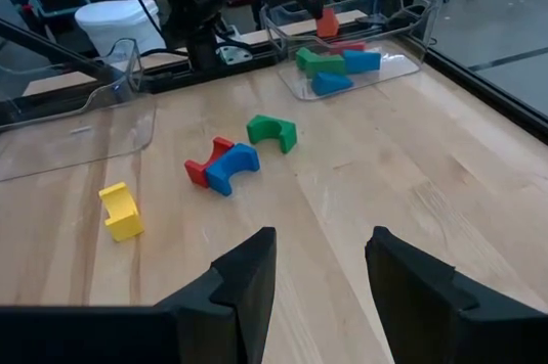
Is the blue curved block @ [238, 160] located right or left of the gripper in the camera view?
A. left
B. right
A
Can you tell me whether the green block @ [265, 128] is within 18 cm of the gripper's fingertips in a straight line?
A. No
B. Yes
A
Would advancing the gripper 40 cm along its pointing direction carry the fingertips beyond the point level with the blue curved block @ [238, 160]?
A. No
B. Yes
B
